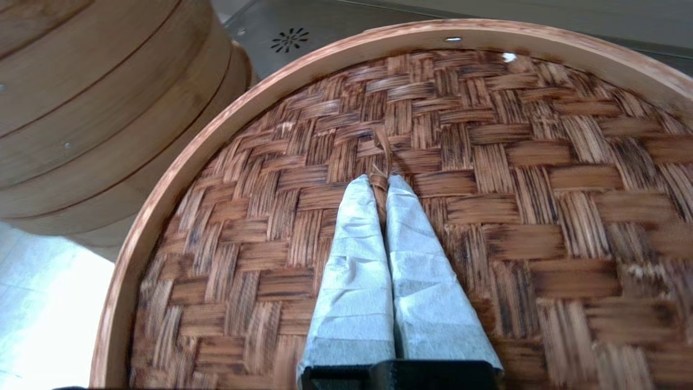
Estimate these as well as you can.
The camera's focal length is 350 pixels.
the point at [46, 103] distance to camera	21.3 centimeters
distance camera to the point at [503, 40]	18.5 centimeters
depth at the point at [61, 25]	20.8 centimeters
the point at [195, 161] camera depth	20.6 centimeters
